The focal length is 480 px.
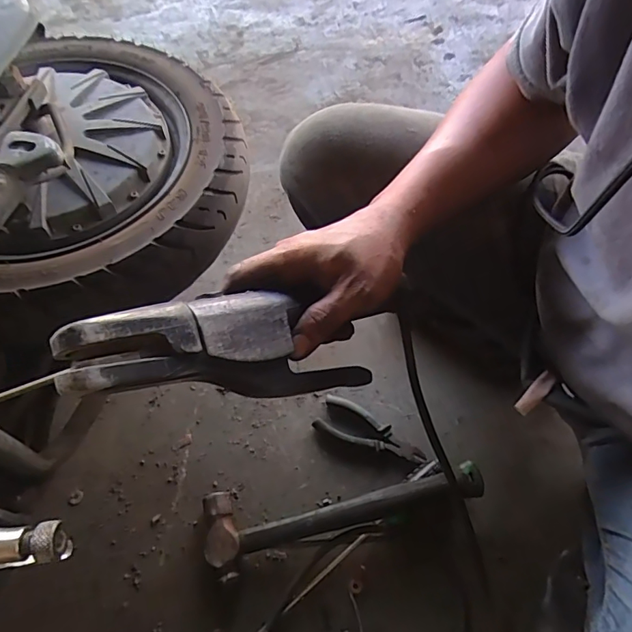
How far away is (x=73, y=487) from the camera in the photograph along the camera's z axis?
0.649 m

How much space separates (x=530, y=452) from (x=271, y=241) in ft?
1.771

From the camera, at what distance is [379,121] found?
436 millimetres

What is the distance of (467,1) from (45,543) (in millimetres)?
1434

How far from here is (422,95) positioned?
1055 millimetres

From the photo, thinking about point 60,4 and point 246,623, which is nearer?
point 246,623

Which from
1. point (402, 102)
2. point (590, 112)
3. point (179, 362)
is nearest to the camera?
point (179, 362)

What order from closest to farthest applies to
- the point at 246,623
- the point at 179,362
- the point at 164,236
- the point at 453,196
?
the point at 179,362
the point at 453,196
the point at 164,236
the point at 246,623

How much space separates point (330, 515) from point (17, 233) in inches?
18.50

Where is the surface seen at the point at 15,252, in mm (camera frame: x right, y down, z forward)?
(-299, -63, 475)

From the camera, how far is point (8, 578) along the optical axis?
0.566m

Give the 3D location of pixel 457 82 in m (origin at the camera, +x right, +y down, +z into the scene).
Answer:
(0.312, -0.515, 1.055)

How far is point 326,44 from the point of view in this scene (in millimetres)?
1157

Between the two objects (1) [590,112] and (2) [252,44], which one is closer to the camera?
(1) [590,112]

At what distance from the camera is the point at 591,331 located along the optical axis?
341 millimetres

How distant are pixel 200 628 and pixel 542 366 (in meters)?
0.493

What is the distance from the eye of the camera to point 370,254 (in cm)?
31.5

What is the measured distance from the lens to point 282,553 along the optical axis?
60.2cm

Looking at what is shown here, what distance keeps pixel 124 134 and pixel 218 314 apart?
372 millimetres

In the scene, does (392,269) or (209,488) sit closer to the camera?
(392,269)

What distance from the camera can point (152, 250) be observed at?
475 mm

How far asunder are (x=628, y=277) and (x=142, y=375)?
278 millimetres

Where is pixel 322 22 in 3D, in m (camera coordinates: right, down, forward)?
(0.016, -0.731, 1.194)
